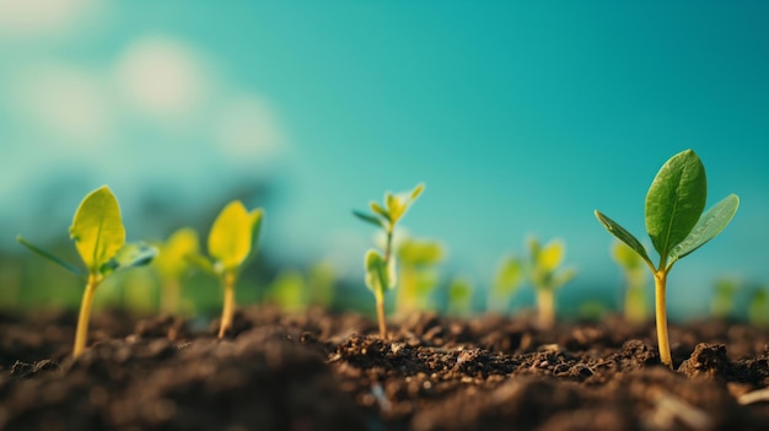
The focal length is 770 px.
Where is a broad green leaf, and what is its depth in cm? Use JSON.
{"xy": [676, 200], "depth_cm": 22.7}
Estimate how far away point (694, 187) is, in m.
0.22
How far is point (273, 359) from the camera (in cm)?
18.6
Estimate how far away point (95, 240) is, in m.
0.24
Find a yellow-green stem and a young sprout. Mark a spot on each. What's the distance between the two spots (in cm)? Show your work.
Yellow-green stem: pixel (662, 318), depth: about 22.9 cm
Young sprout: pixel (676, 226), depth: about 22.9 cm
Difference in the image plane: about 2.8 cm
Depth difference = 22.9 - 22.9 = 0.0 cm
Distance = sqrt(difference in the image plane^2 + depth difference^2) = sqrt(2.8^2 + 0.0^2) = 2.8 cm
